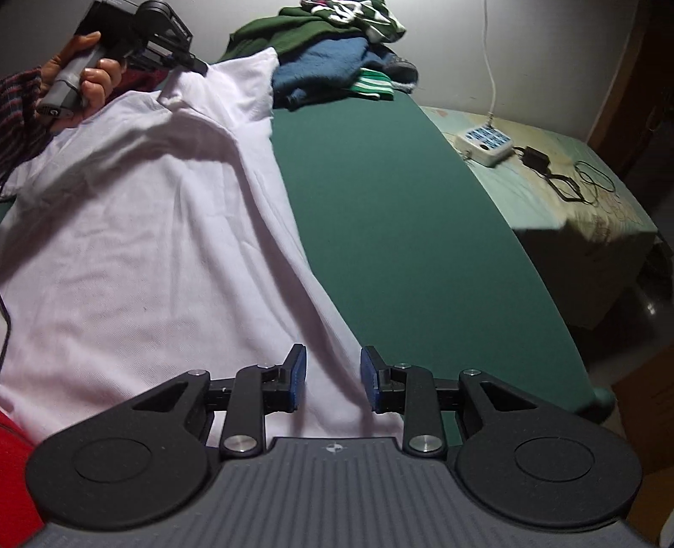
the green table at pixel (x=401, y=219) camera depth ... 10.8 inches
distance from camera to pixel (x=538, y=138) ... 29.9 inches
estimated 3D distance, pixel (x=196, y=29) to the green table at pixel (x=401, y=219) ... 27.2 inches
